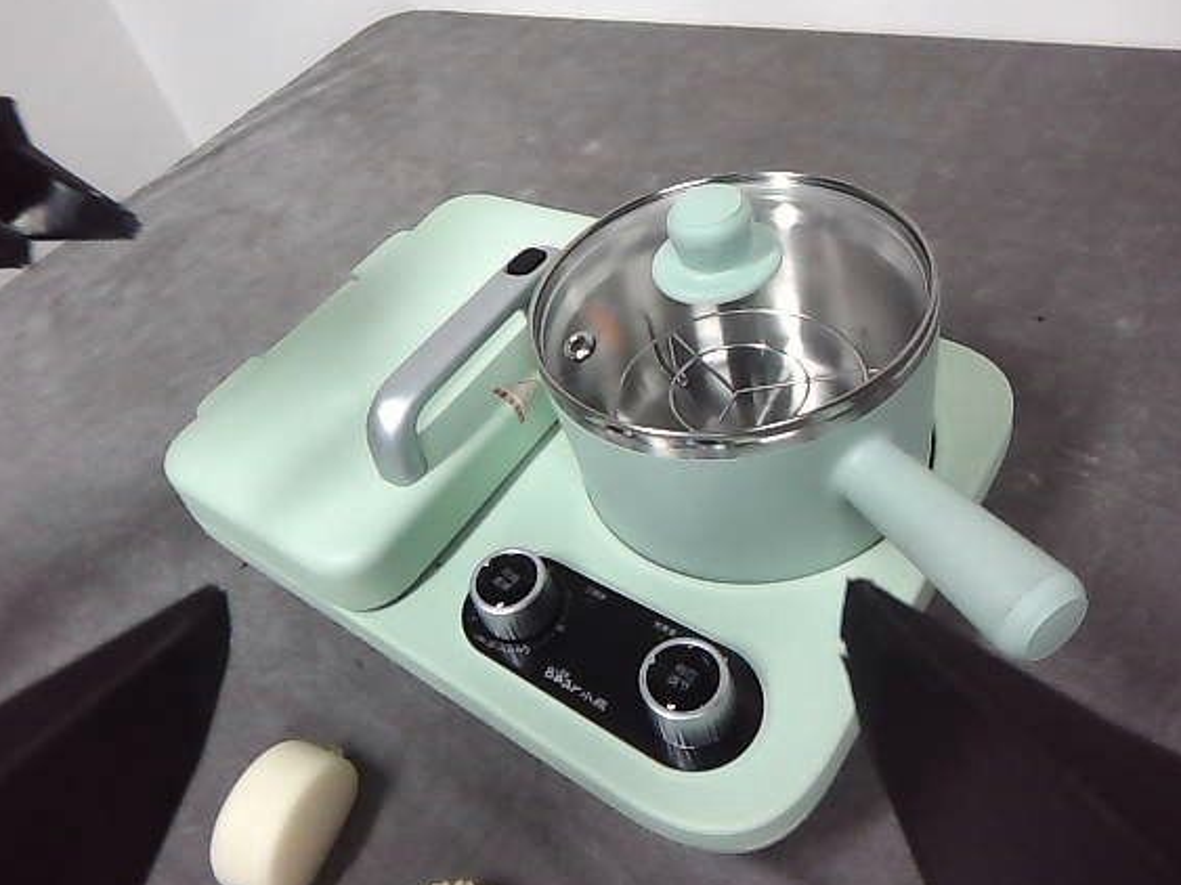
1. If a gripper is opened to exactly fit the lid and then used on the knob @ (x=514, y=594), would the opening be too wide or too narrow?
too wide
2. Which side of the lid is the inner side, facing the knob, in the image, right or left?
left
3. If you need the shorter item, which of the knob or the lid should you not choose?
the lid
4. From the camera's view, the space between the knob and the lid lies on which side of the knob, right or left?
right
